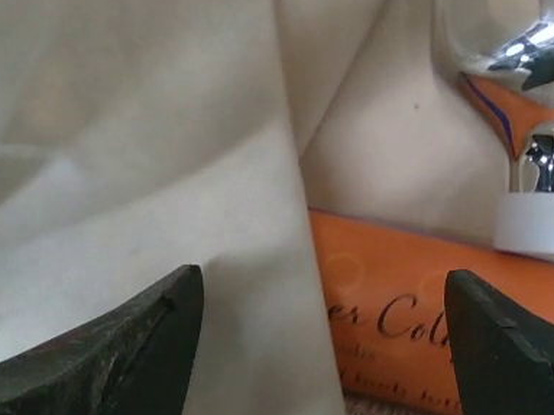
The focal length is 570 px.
### Pixel (285, 370) is how far from the camera?
a. 152 millimetres
b. 255 millimetres
a. 152 millimetres

### Between pixel (437, 93) and pixel (517, 99), which is nearer the lens?
a. pixel (437, 93)
b. pixel (517, 99)
b. pixel (517, 99)

### What's the depth of pixel (223, 365) in this frame?
a. 606 millimetres
b. 306 millimetres
c. 155 millimetres
d. 78 millimetres
c. 155 millimetres

### Please report the distance between the lens and pixel (421, 103).
a. 209 millimetres
b. 105 millimetres
a. 209 millimetres

